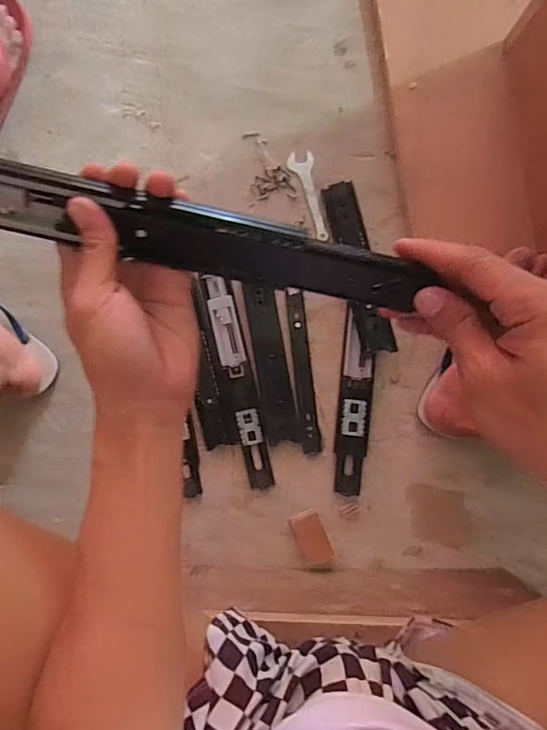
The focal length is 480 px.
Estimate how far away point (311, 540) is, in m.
0.618
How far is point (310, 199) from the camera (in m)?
0.674
